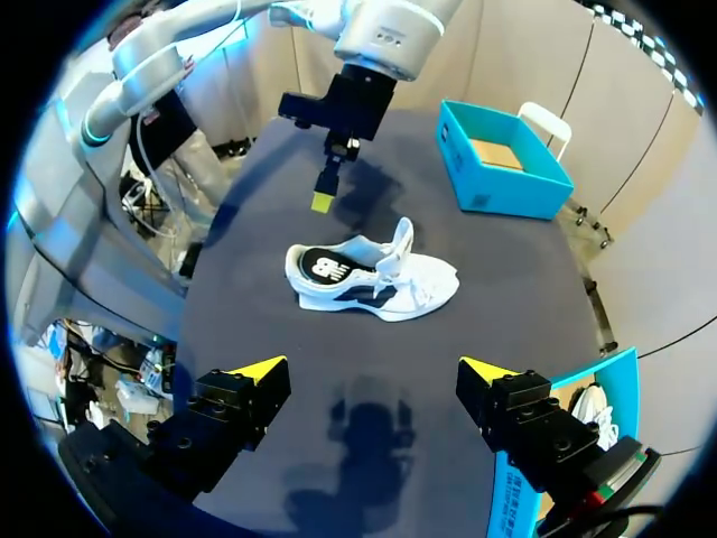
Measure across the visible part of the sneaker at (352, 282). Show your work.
True size: about 26.3 cm
Opposite edges: (297, 296), (441, 260)
Apparent size = sqrt((441 - 297)^2 + (296 - 260)^2) = 148 px
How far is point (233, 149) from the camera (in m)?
1.874
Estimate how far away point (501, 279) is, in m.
0.445
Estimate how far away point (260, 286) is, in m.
0.434
